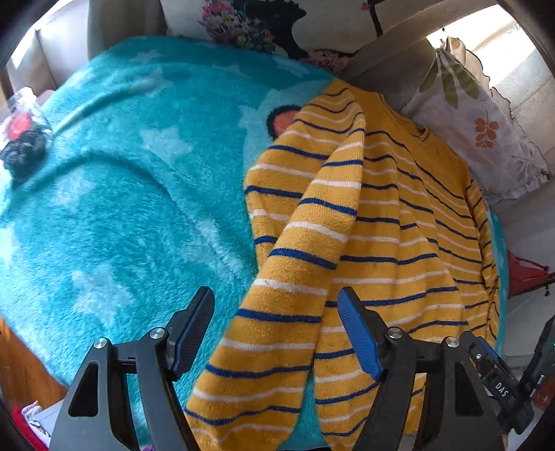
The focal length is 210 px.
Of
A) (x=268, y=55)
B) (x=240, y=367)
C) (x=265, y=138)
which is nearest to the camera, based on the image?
(x=240, y=367)

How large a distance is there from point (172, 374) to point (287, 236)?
0.103 meters

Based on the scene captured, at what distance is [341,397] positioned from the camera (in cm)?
12.5

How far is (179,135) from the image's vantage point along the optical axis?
6.67 inches

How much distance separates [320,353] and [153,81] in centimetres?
32.9

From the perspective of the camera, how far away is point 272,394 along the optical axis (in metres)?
0.118

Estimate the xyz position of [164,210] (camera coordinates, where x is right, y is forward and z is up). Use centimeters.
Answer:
(-8.5, 14.6, 1.7)

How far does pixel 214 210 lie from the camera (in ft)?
0.516

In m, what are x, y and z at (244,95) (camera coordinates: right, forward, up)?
(-0.036, 0.207, 0.158)

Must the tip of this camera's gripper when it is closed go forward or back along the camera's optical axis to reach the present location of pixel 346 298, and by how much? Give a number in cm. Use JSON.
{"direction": "back", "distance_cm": 3.2}

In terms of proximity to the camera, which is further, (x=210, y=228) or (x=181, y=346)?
(x=210, y=228)

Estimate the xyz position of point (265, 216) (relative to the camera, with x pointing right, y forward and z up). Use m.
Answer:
(-0.008, 0.161, 0.012)

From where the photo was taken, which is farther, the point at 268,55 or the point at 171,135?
the point at 268,55

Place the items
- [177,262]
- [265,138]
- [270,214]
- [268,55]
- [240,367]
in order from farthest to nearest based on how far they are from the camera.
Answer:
1. [268,55]
2. [265,138]
3. [270,214]
4. [177,262]
5. [240,367]

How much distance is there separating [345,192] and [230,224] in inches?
3.47

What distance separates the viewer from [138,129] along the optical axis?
0.158 m

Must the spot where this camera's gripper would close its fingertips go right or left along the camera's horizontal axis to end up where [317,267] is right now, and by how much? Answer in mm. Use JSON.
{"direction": "right", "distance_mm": 27}

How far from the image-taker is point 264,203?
0.540ft

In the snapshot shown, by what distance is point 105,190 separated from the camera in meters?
0.134

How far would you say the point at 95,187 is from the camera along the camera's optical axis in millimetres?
132

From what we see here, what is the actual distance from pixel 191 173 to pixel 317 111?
0.156 m

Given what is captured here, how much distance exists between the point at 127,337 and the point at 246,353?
8.7cm

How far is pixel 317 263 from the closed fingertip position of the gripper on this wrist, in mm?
31

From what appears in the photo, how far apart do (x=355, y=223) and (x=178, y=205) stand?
5.80 inches

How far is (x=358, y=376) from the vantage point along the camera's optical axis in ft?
0.438

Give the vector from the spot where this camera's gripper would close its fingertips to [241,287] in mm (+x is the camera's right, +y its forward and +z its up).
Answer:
(-24, 16, -4)

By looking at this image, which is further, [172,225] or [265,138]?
[265,138]
